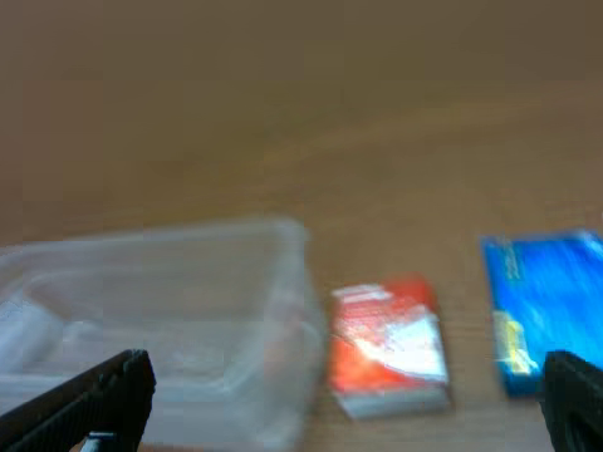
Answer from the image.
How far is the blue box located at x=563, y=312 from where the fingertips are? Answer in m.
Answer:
0.211
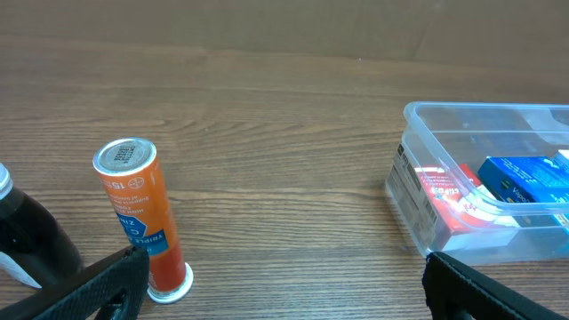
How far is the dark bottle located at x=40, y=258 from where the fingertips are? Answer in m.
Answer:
0.174
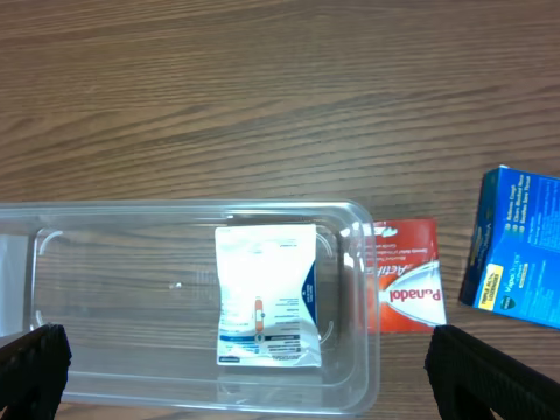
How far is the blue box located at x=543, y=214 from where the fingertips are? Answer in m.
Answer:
0.294
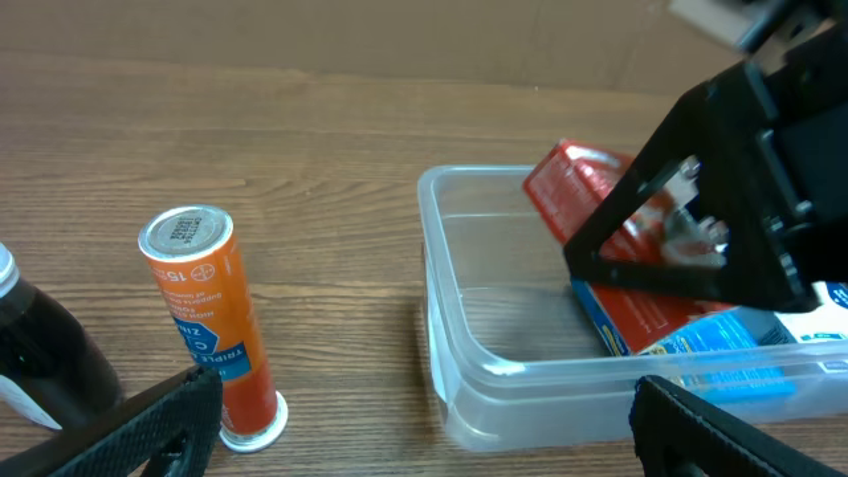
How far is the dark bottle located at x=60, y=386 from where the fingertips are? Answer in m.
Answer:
0.174
